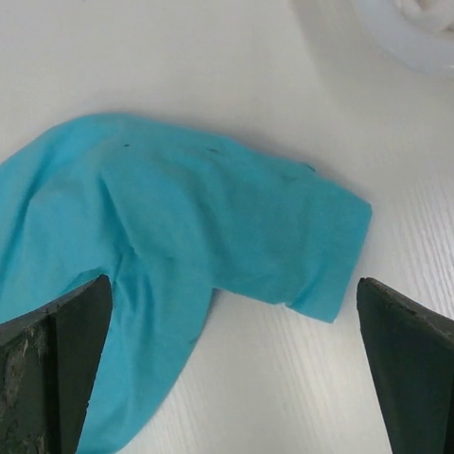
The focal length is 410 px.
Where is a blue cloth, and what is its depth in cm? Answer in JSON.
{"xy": [133, 199], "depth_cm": 25.9}
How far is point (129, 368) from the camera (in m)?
0.30
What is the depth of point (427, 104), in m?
0.25
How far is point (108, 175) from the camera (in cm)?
26.2
